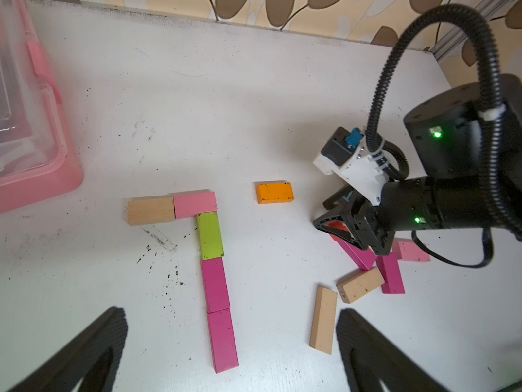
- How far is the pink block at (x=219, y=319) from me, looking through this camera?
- 0.271 meters.
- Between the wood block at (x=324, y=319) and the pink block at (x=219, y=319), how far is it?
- 0.145 meters.
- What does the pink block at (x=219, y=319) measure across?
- 0.029 meters.
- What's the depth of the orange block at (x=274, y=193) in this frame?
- 0.346 meters.
